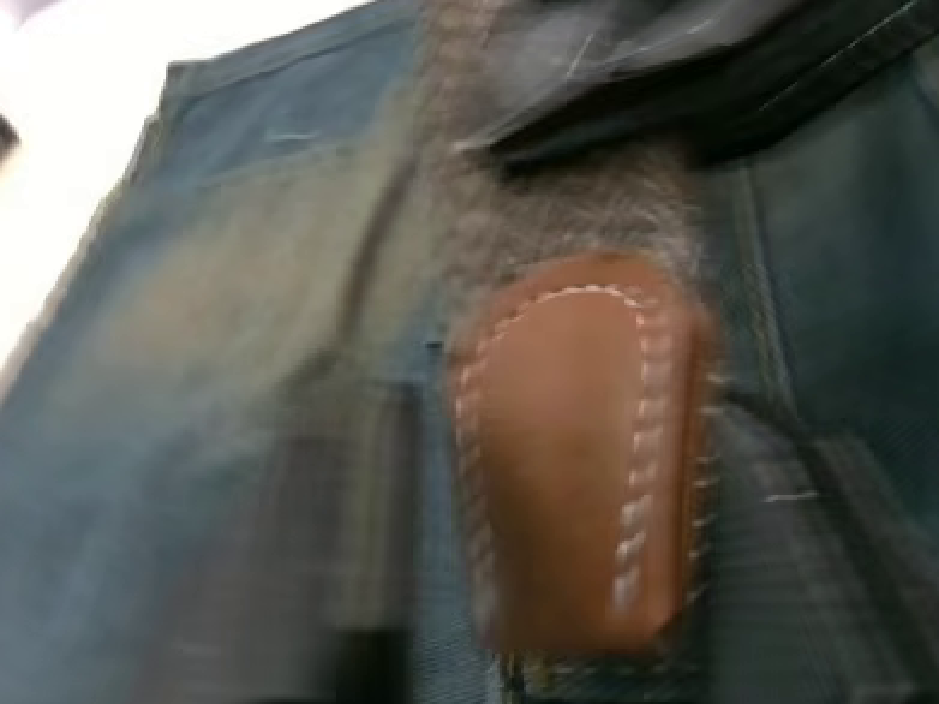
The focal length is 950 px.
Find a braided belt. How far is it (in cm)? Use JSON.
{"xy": [584, 445], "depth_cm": 8.9}
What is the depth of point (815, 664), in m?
0.064
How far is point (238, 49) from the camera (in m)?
0.435
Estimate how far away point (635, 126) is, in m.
0.103
